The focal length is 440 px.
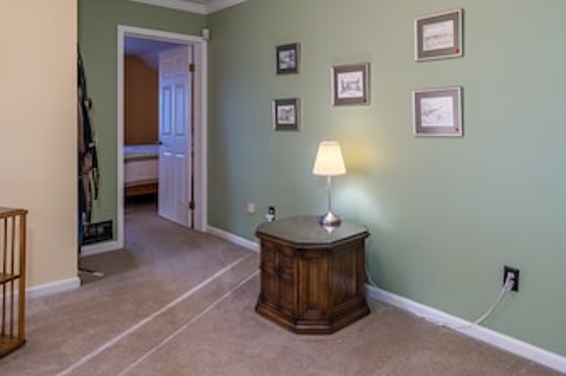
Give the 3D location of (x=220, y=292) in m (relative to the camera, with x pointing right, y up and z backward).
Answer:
(-0.44, -0.73, -3.38)

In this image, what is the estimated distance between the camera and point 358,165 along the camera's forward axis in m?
3.26

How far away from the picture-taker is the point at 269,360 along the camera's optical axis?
2521 mm

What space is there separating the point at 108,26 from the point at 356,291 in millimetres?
3229

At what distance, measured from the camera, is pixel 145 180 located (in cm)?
668

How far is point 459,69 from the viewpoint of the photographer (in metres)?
2.56

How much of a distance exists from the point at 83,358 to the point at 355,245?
5.41 ft

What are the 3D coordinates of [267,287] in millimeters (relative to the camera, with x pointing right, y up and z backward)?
(-93, -622, -3017)

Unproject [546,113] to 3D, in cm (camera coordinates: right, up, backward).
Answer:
(138, 40, -224)

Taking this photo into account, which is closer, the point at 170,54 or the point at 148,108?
the point at 170,54

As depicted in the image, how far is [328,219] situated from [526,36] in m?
1.66

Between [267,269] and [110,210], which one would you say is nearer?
[267,269]

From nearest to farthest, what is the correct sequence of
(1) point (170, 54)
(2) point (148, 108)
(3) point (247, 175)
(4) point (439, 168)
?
(4) point (439, 168), (3) point (247, 175), (1) point (170, 54), (2) point (148, 108)

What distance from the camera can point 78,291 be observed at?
345 cm

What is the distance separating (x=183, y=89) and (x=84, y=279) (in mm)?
2304

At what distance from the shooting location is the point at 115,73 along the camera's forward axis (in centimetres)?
417

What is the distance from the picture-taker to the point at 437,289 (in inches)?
113

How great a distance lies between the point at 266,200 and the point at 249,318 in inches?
55.5

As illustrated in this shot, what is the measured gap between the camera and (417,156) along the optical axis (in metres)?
2.86

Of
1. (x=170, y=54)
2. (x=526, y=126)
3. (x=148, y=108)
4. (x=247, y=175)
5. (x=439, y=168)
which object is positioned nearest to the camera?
(x=526, y=126)

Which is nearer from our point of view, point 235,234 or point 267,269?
point 267,269

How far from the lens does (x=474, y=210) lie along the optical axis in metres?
2.62

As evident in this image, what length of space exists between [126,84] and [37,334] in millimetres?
5207
